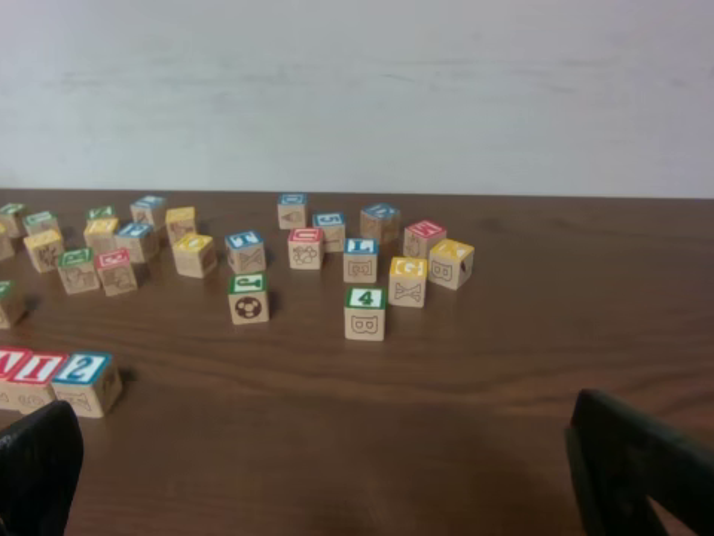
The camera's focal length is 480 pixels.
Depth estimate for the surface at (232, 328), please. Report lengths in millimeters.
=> Roughly 387 mm from the viewpoint.
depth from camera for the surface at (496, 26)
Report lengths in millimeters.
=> Approximately 520 mm.
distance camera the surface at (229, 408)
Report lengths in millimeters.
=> The surface at (229, 408) sits about 316 mm away.
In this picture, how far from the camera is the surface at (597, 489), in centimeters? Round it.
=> 9 cm.
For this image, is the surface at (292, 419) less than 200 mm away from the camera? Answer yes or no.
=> no
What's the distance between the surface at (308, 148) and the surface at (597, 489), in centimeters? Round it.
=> Approximately 55 cm.
